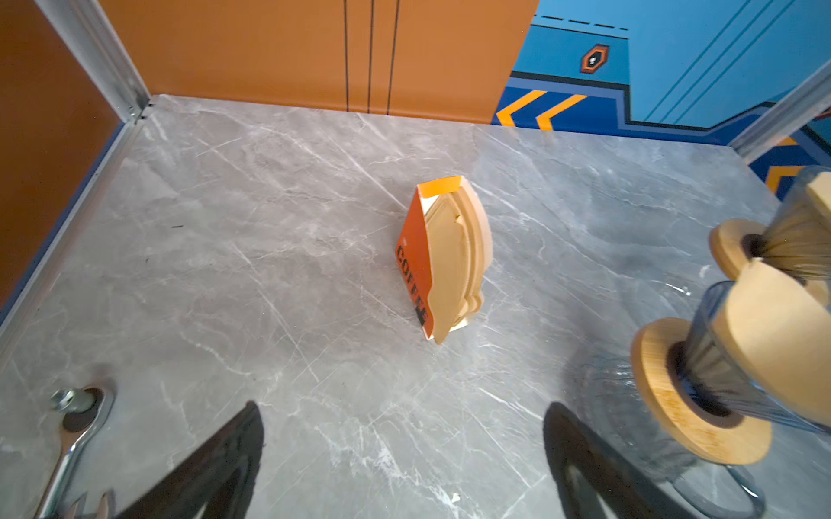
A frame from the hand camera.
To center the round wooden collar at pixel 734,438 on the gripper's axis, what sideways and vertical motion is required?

right: 9.4 inches, down: 4.6 inches

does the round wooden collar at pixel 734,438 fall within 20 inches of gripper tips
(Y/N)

Y

